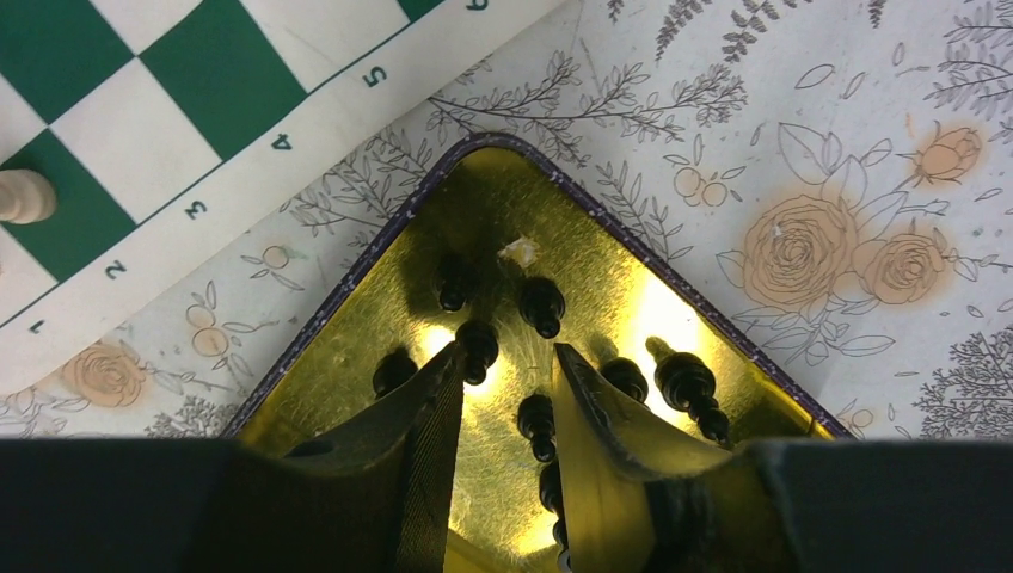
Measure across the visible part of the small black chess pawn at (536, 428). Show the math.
True size ≈ 2.4 cm
Edges: (532, 395), (540, 461)
Size in the image = sqrt((540 - 532)^2 + (461 - 395)^2) = 66 px
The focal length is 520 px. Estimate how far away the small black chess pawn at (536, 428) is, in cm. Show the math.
Depth = focal length * true size / size in the image = 520 * 2.4 / 66 = 18.9 cm
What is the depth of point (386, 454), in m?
0.070
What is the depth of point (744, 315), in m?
0.187
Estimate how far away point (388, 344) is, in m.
0.182
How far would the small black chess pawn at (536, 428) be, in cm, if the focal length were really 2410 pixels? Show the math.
Depth = focal length * true size / size in the image = 2410 * 2.4 / 66 = 87.6 cm
